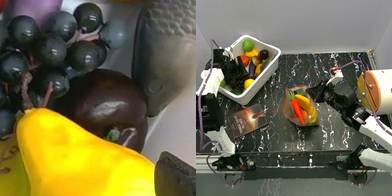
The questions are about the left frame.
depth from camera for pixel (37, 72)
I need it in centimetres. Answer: 23.4 cm
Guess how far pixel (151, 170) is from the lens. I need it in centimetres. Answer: 19.8 cm
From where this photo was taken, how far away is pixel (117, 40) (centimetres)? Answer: 26.2 cm
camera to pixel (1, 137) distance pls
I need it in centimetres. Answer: 22.4 cm
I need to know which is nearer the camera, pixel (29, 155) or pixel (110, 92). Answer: pixel (29, 155)
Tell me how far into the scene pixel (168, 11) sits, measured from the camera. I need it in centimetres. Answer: 24.5 cm
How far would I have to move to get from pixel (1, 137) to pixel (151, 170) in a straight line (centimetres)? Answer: 8.4 cm
